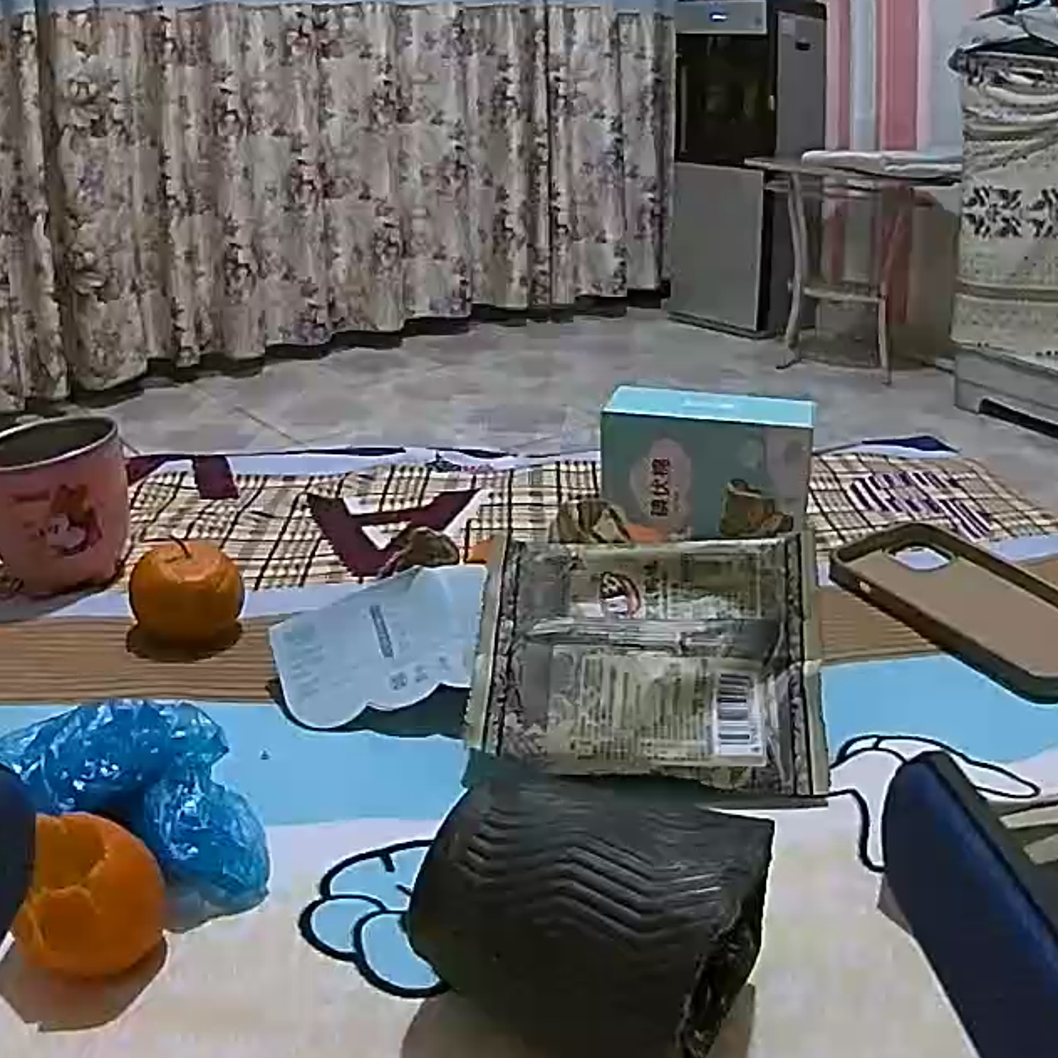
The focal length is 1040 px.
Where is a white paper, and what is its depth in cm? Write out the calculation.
Pixel: (391, 641)
Edges: (277, 678), (476, 618)
Size in the image = √((476 − 277)² + (678 − 618)²) = 208 px
Real size ≈ 8.0 cm
Distance from the camera = focal length × real size / size in the image = 1040 × 8.0 / 208 = 40.0 cm
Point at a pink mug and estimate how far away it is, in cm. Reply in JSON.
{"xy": [47, 490], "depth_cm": 45.1}
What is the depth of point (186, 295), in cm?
253.2
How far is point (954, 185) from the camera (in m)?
2.374
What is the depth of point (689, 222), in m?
3.076
